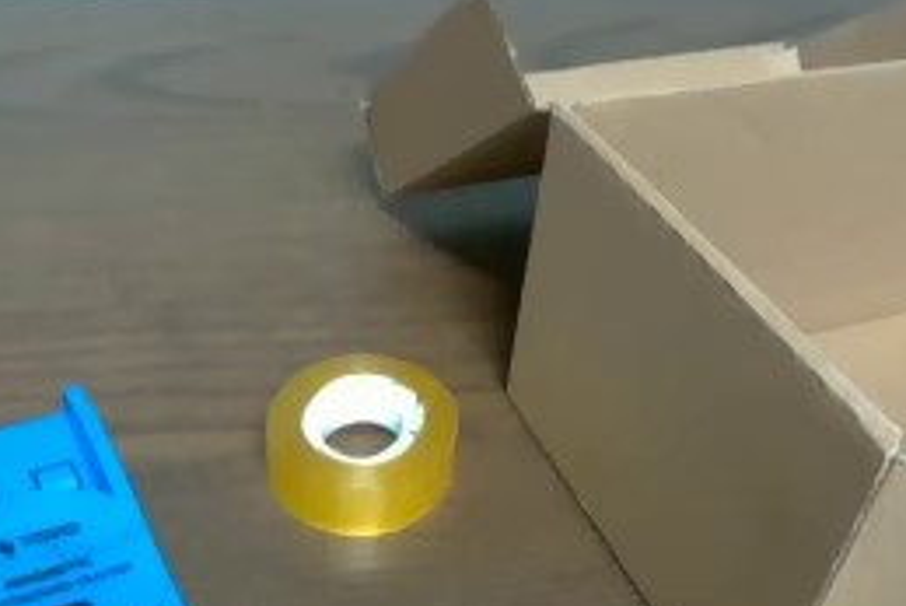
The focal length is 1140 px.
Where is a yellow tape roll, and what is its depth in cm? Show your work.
Pixel: (351, 495)
Opposite edges: (267, 444), (456, 444)
Span in the image = 456 - 267 = 189 px
Physical span ~ 5.3 cm
Distance from the camera = focal length * physical span / span in the image = 1140 * 5.3 / 189 = 32.0 cm
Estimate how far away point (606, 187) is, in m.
0.274
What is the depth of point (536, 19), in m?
0.584
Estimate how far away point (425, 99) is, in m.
0.363
